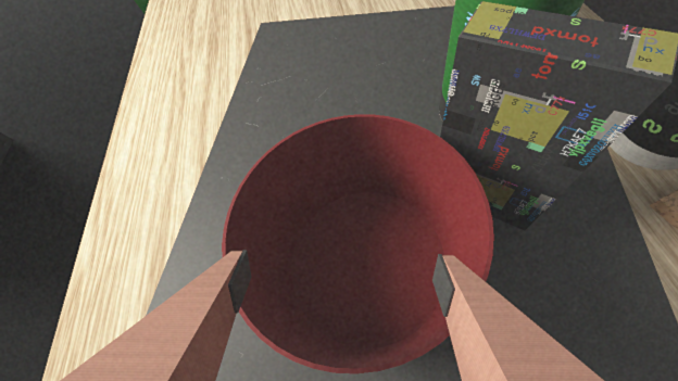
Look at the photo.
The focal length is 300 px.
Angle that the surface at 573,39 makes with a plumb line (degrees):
90
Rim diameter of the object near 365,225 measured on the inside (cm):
12
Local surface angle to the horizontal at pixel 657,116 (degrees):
90
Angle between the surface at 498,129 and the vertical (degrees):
0
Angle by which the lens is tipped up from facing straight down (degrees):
30
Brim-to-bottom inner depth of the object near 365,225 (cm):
8
